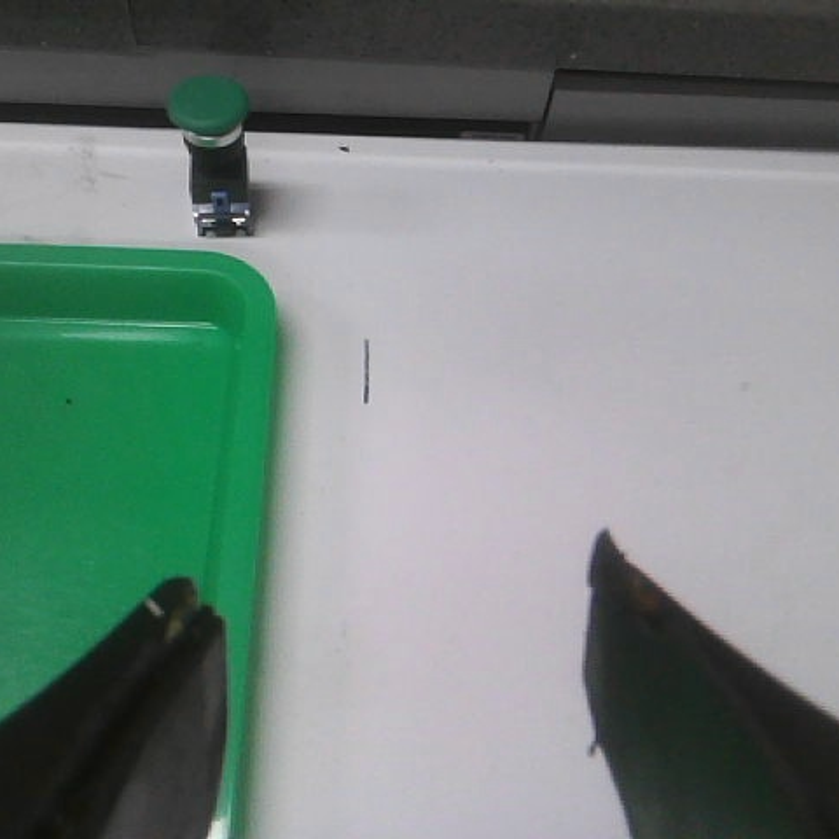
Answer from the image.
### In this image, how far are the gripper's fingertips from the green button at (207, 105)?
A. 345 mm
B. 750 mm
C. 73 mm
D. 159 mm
A

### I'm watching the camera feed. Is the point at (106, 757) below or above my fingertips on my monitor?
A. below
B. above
A

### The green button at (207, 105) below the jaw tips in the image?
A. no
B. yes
A

